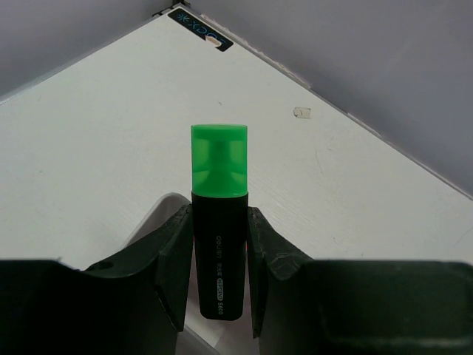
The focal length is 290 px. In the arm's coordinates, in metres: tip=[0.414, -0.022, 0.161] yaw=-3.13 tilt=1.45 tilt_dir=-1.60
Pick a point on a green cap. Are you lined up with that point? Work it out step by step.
Green cap: at (219, 161)
Spot straight below the gripper: (220, 213)
Gap right in the image: about -0.009 m
Gap up in the image: about 0.007 m
Image right, in the arm's axes = (cos(yaw), sin(yaw)) = (cos(-3.13), sin(-3.13)) = (-1.000, -0.012)
Image up, in the arm's axes = (-sin(yaw), cos(yaw)) = (0.012, -1.000)
Move = gap right * image right + gap up * image up = -0.009 * (-1.000, -0.012) + 0.007 * (0.012, -1.000) = (0.009, -0.007) m
Target = tip + move = (0.414, -0.022) + (0.009, -0.007) = (0.423, -0.029) m
Length of the move = sqrt(0.009^2 + (-0.007)^2) = 0.011 m
Lined up (within 0.02 m)? 0.011 < 0.02, so yes
